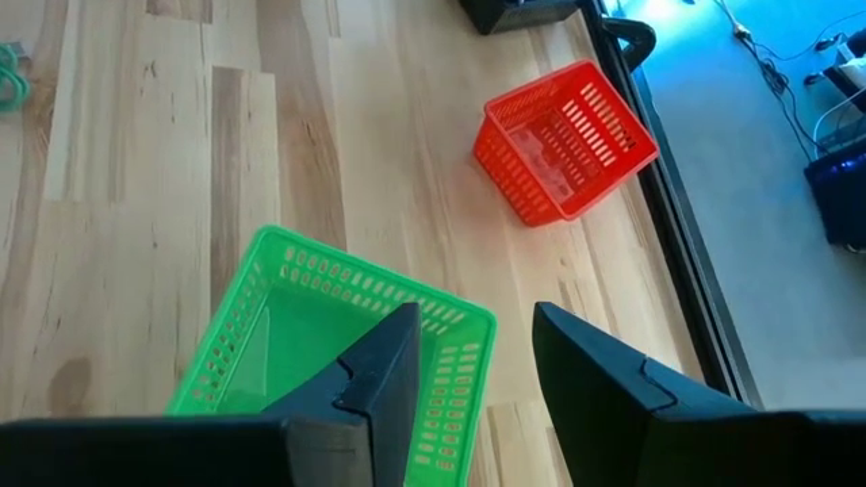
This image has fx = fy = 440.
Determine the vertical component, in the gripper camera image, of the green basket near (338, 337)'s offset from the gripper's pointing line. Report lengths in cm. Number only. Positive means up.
-10.2

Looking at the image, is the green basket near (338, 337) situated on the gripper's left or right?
left

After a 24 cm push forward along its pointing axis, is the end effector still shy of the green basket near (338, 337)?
No.

